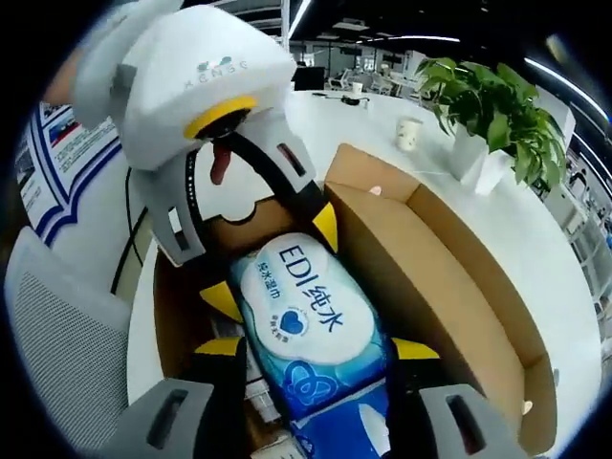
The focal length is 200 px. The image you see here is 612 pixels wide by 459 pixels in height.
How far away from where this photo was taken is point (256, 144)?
10.4 centimetres

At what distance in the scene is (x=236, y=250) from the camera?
0.551ft

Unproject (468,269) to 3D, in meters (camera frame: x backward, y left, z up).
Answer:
(-0.191, -0.181, -0.027)

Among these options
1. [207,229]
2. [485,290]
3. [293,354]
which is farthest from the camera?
[485,290]

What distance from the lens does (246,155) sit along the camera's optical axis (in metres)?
0.11

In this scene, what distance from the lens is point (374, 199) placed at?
0.641 feet

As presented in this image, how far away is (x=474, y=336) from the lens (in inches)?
3.86

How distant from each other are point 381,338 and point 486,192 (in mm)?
462

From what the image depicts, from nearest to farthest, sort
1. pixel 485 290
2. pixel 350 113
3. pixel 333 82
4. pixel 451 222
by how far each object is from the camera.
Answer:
pixel 485 290 → pixel 451 222 → pixel 350 113 → pixel 333 82

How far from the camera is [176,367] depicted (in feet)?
0.28

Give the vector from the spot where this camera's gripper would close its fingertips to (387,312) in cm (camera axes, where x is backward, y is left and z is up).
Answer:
(-0.5, -4.0, 0.9)

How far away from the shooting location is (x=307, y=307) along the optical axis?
126mm

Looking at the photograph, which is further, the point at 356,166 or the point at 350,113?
the point at 350,113

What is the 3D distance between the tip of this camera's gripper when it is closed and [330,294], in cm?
2.4

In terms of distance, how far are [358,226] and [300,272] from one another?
0.174 feet

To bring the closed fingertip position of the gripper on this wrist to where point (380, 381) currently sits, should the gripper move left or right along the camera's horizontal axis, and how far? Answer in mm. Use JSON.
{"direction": "right", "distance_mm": 31}

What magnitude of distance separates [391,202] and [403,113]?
0.84 m

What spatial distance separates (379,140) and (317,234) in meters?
0.44

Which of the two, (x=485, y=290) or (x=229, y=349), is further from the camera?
(x=485, y=290)

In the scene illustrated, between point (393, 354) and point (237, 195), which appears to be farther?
point (237, 195)

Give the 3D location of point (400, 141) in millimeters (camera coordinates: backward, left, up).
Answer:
(-423, -210, 264)

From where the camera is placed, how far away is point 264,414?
107 mm

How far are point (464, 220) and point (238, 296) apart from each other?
1.159 ft

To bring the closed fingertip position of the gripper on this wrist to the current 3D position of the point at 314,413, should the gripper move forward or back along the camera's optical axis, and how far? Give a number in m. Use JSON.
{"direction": "back", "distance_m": 0.034}

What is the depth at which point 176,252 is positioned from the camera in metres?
0.10

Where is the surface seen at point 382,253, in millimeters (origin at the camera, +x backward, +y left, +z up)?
(-128, -44, -5)

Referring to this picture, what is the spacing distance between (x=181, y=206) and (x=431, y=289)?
15.8 centimetres
